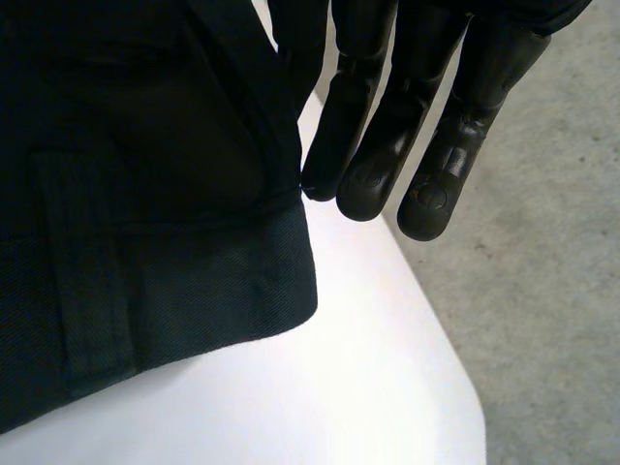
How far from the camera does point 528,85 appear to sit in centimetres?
48.0

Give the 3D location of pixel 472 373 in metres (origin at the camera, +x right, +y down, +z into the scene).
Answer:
(0.261, 0.227, 0.597)

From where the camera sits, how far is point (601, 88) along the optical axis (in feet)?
1.481

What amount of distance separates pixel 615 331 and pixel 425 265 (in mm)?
257

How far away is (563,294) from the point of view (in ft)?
1.705

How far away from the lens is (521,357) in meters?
0.562

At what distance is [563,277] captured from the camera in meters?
0.515

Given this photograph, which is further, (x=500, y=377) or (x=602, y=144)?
(x=500, y=377)

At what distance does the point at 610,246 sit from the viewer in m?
0.484

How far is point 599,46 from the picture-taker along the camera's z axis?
443mm

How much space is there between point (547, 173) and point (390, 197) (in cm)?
20.8

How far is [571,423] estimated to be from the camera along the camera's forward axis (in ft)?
1.824

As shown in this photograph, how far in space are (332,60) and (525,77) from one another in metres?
0.262

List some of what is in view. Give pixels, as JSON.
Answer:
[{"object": "cloth", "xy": [146, 194]}]

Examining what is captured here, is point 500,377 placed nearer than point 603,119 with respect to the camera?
No

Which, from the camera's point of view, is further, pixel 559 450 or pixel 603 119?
pixel 559 450

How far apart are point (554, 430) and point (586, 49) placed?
1.742 feet

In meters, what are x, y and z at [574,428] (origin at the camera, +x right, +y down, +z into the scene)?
(0.394, 0.293, 0.556)
